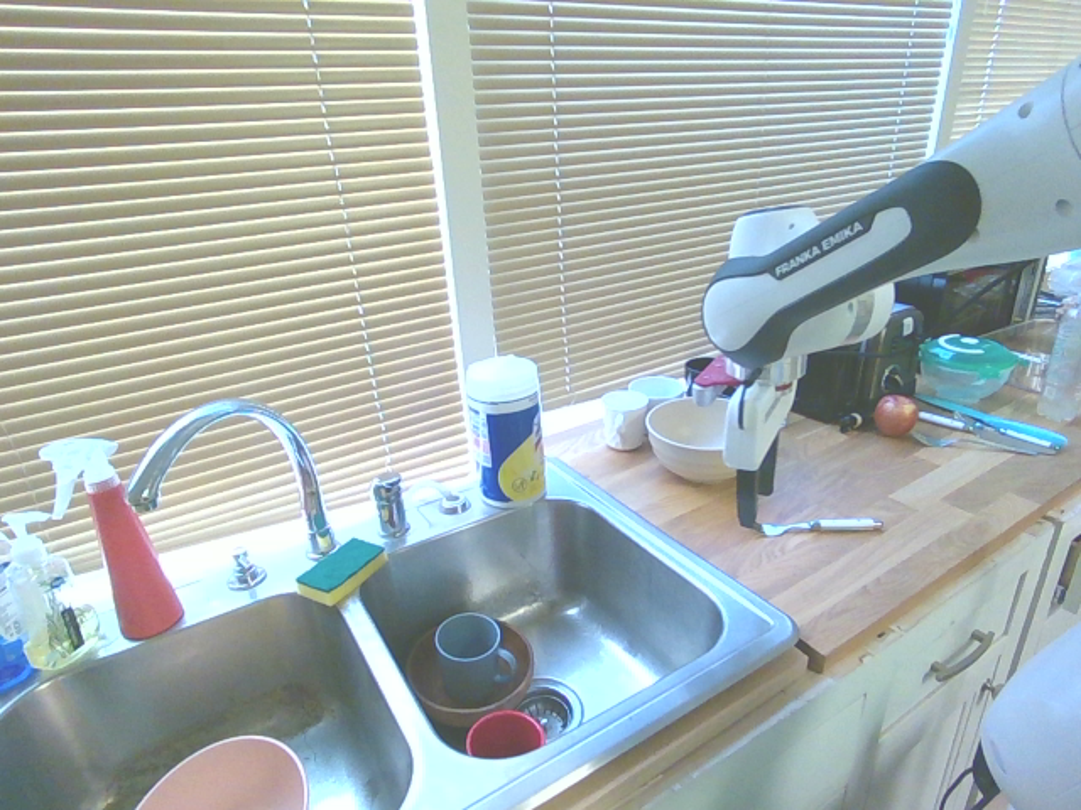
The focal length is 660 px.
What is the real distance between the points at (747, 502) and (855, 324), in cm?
24.5
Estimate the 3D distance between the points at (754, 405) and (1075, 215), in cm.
32.0
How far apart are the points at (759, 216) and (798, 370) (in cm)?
16.8
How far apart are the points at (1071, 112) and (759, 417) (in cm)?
35.8
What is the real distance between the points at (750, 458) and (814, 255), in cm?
24.8
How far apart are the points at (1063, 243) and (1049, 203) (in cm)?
3.5
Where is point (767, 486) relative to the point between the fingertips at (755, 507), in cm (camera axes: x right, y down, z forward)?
2.4, -2.1, 2.7
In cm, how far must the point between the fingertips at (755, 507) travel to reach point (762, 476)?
4.6
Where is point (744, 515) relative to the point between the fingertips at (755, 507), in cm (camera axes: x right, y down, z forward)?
-2.8, 0.3, -4.3
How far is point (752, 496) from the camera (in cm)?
74.7
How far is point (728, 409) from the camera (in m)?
0.684
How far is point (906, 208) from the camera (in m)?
0.436
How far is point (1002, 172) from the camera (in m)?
0.404
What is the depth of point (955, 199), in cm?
41.6
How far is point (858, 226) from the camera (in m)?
0.466
